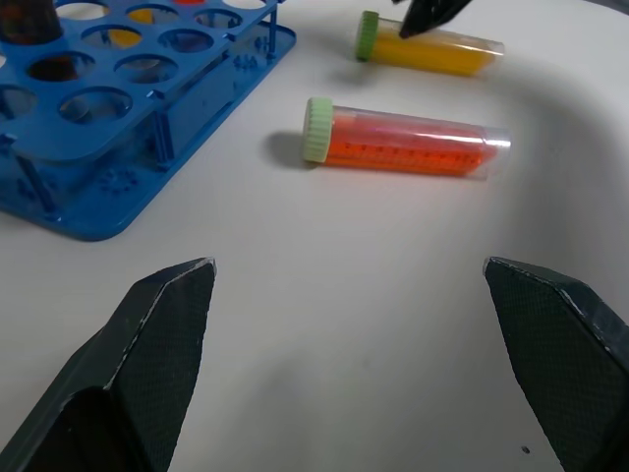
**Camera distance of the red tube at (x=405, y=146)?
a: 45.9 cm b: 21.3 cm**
b

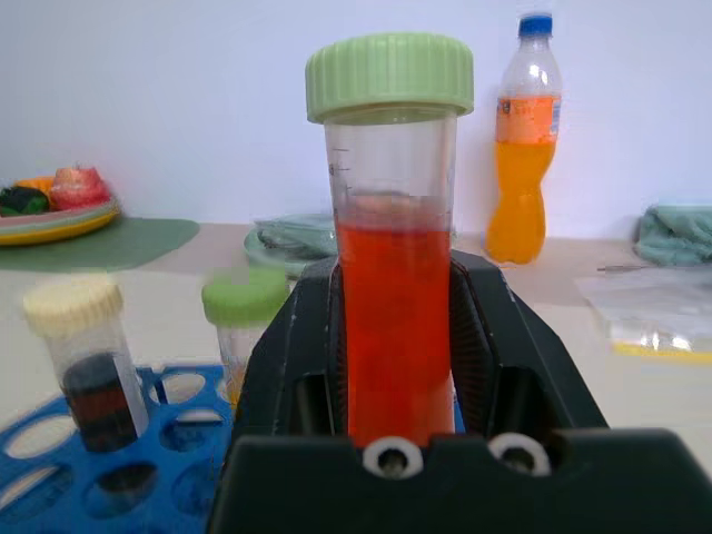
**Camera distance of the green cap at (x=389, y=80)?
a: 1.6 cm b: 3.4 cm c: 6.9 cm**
c

